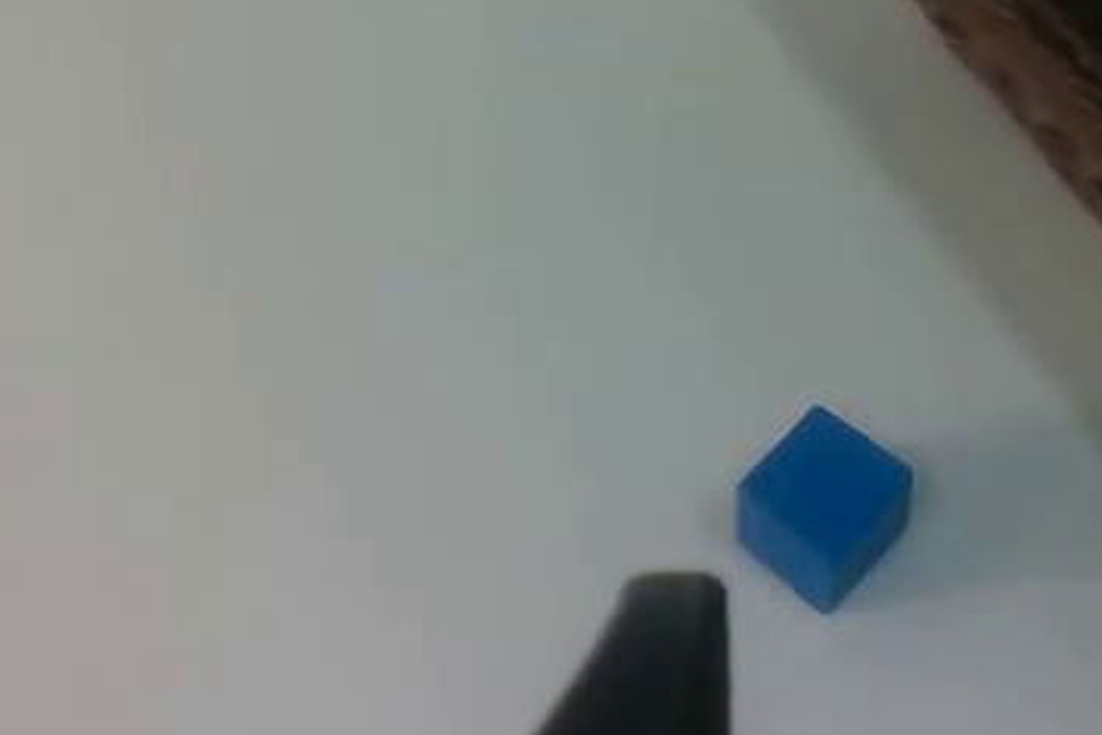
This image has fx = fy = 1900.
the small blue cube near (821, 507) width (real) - 3 cm.
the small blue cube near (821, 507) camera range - 42 cm.
